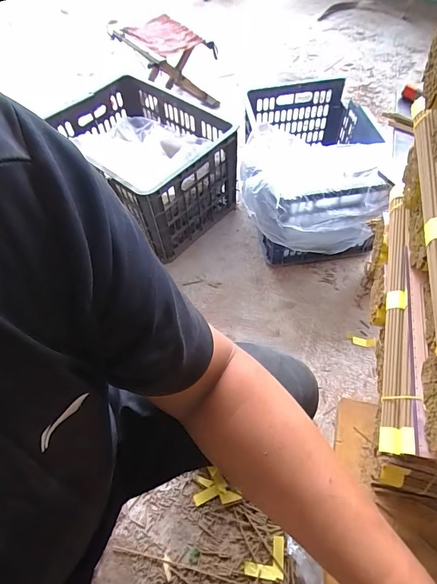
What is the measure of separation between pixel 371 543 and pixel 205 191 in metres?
0.93

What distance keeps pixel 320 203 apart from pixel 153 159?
1.837 ft

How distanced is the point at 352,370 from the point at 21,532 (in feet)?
2.56

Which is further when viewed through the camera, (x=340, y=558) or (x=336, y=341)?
(x=336, y=341)

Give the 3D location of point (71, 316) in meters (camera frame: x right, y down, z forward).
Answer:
(-0.083, 0.014, 0.201)

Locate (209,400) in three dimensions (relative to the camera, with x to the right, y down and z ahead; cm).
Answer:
(-0.8, 9.6, 31.7)

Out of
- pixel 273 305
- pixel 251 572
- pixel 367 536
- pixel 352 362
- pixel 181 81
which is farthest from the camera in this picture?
pixel 181 81

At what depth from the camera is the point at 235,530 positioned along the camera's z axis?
71.7cm

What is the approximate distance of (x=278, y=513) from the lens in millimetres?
287

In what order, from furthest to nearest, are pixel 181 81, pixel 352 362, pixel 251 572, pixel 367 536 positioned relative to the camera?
pixel 181 81, pixel 352 362, pixel 251 572, pixel 367 536

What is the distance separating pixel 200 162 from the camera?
0.94m

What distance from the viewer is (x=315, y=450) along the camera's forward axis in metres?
0.29

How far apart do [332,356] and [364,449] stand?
0.52m

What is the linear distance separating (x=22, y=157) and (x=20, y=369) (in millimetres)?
111

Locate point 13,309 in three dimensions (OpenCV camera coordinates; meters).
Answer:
(-0.106, 0.009, 0.185)

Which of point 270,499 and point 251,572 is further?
point 251,572

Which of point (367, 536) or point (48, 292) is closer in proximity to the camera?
point (48, 292)

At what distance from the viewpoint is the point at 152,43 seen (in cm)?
133.6

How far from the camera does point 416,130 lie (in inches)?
13.73

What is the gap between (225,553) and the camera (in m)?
0.70

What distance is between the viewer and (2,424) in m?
0.20

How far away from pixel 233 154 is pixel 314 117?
1.154 feet

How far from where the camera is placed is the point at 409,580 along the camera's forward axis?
0.773ft
